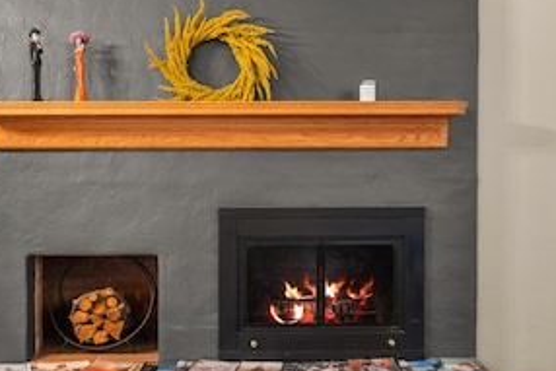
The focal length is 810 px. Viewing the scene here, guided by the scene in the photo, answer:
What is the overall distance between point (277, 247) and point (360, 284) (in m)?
0.42

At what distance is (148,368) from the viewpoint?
3.42 metres

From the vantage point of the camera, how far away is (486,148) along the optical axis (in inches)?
147

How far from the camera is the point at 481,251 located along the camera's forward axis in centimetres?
375

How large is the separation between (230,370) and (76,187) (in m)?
1.03

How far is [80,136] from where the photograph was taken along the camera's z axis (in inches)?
136

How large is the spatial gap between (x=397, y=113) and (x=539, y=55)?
83 cm

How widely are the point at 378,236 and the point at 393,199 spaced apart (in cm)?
18

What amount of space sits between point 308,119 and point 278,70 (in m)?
0.27

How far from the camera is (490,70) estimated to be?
12.3ft

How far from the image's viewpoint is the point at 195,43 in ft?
11.5

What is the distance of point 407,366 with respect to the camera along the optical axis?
11.5 ft

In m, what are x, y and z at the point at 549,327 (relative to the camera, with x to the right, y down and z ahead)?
(1.24, 0.65, 3.80)

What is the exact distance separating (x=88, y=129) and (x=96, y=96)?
0.55ft

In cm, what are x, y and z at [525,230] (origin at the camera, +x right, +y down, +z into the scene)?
(113, 20, 378)

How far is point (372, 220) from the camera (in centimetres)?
359

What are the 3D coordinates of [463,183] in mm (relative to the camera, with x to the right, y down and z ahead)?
(820, -9, 3648)

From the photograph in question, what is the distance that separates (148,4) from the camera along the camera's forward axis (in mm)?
3522
